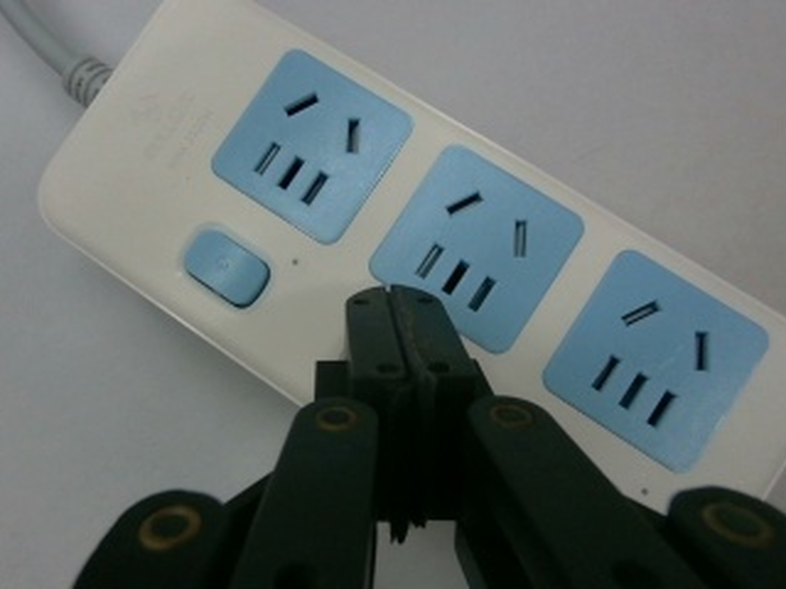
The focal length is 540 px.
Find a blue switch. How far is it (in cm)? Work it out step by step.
Location: (227, 266)
Edge pixels: (190, 243), (259, 290)
Apparent size = √((259 − 190)² + (290 − 243)²) = 83 px
Physical size ≈ 1.8 cm
Distance from the camera = focal length × physical size / apparent size = 540 × 1.8 / 83 = 11.7 cm
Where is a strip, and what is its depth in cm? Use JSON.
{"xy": [440, 231], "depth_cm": 11.3}
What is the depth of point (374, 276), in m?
0.113
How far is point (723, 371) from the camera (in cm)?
10.6
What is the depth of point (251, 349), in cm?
11.4
